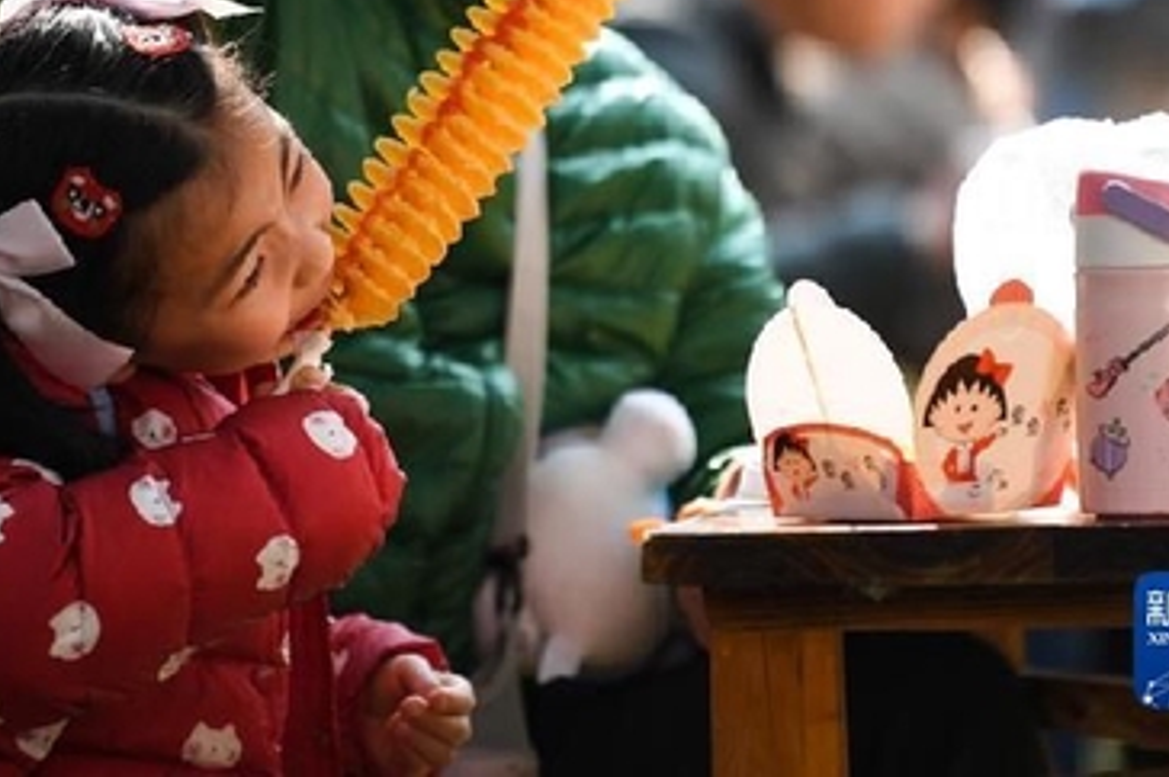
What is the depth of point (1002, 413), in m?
5.234
